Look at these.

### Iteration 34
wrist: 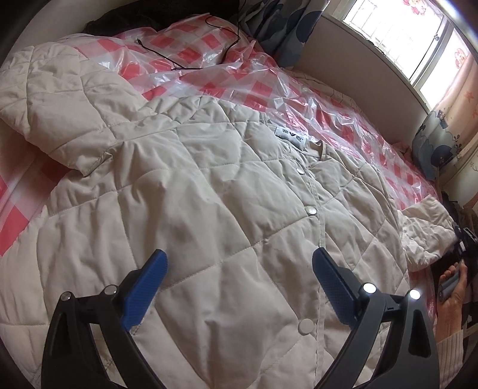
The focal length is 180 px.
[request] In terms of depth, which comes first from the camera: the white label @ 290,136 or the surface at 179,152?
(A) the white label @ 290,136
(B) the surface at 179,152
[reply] B

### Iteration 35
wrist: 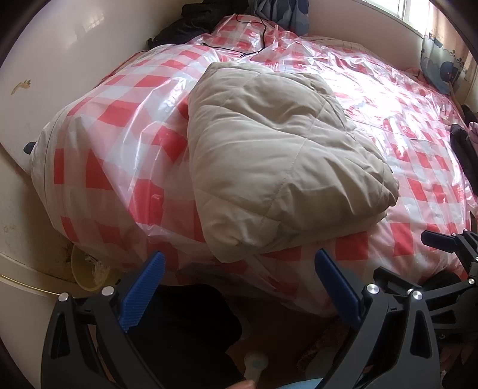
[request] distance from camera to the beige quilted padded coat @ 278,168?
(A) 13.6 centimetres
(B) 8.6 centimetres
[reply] A
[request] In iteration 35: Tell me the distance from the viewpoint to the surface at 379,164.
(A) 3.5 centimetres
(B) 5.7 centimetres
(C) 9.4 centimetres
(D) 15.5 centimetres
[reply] D
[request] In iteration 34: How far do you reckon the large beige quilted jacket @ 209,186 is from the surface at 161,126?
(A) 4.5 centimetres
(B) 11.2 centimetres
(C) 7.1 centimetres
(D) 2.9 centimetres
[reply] B
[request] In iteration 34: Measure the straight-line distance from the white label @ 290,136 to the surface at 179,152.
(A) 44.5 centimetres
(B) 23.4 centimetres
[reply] B
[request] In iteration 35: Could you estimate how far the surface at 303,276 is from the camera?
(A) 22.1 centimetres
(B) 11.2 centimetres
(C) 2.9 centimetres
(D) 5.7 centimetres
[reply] A
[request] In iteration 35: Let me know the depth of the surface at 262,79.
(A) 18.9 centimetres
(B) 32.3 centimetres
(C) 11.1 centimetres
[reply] A
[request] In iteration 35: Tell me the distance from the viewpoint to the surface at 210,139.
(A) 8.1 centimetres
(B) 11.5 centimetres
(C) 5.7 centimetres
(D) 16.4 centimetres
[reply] D
